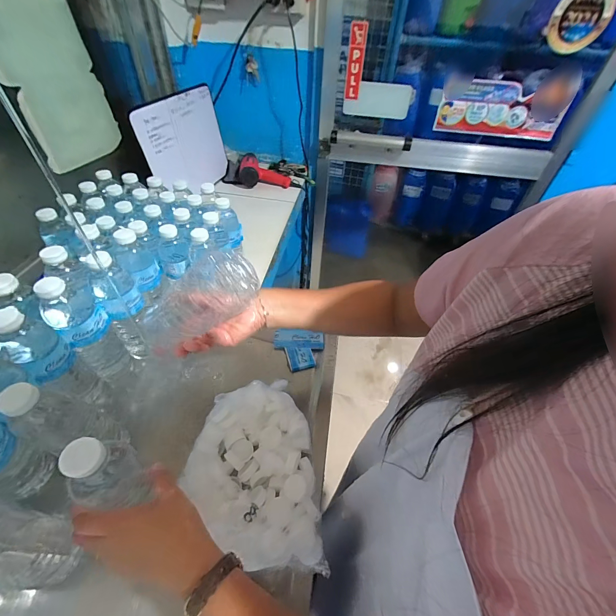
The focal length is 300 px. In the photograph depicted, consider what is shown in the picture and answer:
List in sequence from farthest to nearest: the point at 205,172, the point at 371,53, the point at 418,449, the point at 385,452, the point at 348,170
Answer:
1. the point at 348,170
2. the point at 371,53
3. the point at 205,172
4. the point at 385,452
5. the point at 418,449

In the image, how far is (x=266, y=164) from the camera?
126.0 centimetres

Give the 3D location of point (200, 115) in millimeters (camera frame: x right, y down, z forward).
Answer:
(-364, -651, 1010)

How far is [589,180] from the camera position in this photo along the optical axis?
3.585 feet

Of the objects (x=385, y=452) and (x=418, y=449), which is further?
(x=385, y=452)

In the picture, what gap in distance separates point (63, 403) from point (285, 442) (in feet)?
1.109

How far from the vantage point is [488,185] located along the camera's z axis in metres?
2.088

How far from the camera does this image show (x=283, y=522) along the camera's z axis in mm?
372

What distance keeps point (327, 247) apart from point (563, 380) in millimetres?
2028

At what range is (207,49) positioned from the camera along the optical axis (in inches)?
38.54

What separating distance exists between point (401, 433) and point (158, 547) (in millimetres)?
252

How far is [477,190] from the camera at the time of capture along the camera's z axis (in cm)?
212.8

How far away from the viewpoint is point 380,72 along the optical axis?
1.672 meters

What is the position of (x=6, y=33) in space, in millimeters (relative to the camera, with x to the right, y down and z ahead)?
(-536, -488, 530)

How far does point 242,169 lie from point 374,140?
0.501 m

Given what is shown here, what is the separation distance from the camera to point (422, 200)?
2.172 meters

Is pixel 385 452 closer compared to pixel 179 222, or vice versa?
pixel 385 452

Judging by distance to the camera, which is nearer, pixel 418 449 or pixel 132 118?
pixel 418 449

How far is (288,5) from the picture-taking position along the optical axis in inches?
35.86

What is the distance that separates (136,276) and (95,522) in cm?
35.3

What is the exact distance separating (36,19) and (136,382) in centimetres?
72.0

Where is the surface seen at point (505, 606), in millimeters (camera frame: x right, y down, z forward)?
(101, 153, 153)

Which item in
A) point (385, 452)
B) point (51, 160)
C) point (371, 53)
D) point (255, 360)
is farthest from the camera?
point (371, 53)
